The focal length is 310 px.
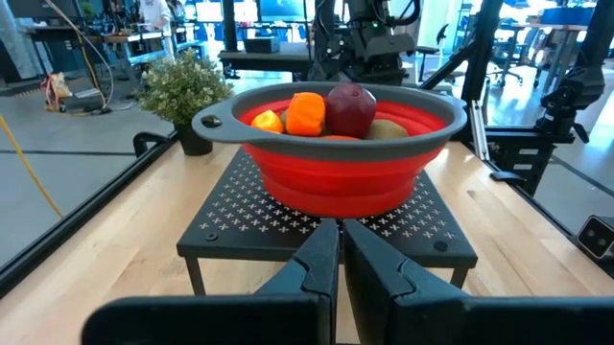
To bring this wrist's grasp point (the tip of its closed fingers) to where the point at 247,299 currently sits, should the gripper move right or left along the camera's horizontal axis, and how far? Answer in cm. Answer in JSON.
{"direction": "left", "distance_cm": 1.7}

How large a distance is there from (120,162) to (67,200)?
1.996ft

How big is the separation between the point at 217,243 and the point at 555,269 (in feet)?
1.368

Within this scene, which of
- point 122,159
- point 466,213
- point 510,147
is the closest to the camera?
point 466,213

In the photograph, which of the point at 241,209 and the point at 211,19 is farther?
the point at 211,19

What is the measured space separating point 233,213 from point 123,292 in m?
0.203

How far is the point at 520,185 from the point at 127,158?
2965 mm

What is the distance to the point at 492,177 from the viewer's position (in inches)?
24.00

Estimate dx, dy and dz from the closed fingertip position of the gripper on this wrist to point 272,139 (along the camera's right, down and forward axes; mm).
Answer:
(-33, -42, 84)

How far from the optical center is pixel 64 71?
4150 millimetres

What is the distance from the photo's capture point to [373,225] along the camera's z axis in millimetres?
250

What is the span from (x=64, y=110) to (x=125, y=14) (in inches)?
60.85

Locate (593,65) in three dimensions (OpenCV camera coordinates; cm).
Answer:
(62.7, -24.3, 67.9)

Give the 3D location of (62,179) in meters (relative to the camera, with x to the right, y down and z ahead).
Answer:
(-1.931, 0.031, 2.402)

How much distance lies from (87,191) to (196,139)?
2.089 m

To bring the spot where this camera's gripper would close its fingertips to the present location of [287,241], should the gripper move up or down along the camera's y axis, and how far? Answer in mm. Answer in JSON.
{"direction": "down", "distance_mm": 31}

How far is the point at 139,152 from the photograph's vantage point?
2.380 ft

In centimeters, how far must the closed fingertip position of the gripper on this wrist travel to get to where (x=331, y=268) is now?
4.0

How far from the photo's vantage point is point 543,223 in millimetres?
475

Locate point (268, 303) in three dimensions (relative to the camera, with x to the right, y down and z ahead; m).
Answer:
(-0.005, 0.015, 0.036)

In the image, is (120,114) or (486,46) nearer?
(486,46)

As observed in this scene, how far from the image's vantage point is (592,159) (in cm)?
267.3

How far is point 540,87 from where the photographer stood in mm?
4047

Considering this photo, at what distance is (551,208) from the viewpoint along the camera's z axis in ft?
6.632

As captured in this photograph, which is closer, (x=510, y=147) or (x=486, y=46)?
(x=486, y=46)

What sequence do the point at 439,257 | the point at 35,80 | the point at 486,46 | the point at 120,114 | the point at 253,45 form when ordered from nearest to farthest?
the point at 439,257 < the point at 486,46 < the point at 253,45 < the point at 120,114 < the point at 35,80

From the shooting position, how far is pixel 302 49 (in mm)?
1239
